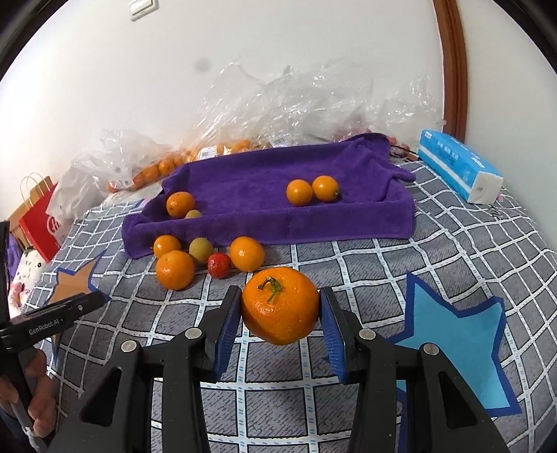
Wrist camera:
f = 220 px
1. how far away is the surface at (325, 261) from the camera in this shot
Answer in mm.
Its depth is about 200 millimeters.
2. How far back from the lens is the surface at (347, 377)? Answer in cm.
5.9 centimeters.
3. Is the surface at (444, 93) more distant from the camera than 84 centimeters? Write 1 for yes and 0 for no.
0
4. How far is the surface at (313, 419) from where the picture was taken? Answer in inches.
It's about 3.6 inches away.
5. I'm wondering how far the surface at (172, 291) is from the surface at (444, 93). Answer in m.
Roughly 0.751 meters in a straight line.
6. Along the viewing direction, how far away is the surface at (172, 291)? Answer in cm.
Roughly 19.3 centimeters from the viewpoint.
